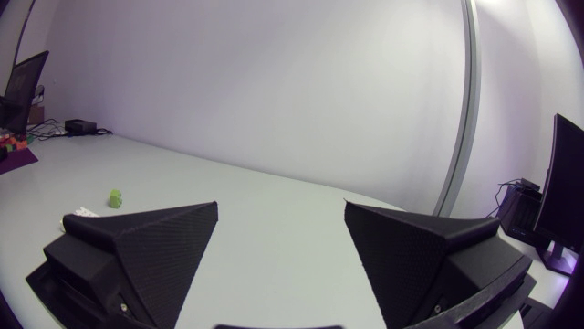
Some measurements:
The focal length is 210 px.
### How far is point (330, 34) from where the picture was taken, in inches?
~26.8 inches

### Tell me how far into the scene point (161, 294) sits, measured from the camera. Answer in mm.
~51 millimetres

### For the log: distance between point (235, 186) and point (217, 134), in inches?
~11.3 inches

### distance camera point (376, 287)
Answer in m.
~0.074 metres

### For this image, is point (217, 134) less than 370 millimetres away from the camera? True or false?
false

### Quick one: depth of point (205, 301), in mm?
~208 millimetres

